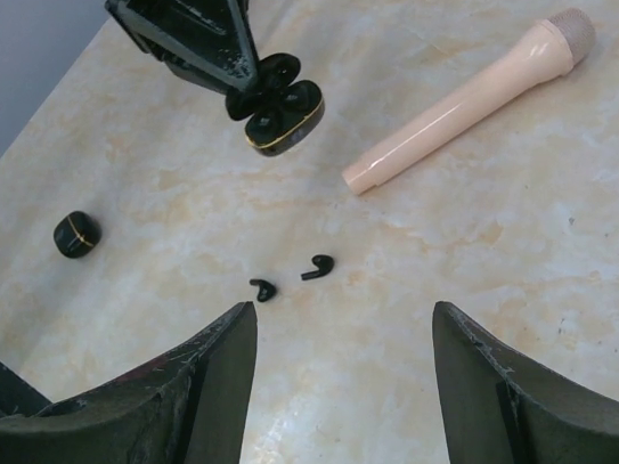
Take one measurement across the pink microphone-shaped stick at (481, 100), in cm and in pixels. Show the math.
Actual size ≈ 22.9 cm
Edge pixels: (359, 194), (588, 20)
Size in the image = √((588 - 359)² + (194 - 20)²) = 288 px
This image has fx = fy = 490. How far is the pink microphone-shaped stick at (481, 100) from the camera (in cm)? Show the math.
Distance from the camera = focal length × actual size / size in the image = 490 × 22.9 / 288 = 39.0 cm
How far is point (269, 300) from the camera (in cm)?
42.0
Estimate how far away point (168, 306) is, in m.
0.456
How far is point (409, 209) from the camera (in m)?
0.412
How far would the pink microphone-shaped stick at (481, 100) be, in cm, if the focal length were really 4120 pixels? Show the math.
Distance from the camera = focal length × actual size / size in the image = 4120 × 22.9 / 288 = 327.6 cm
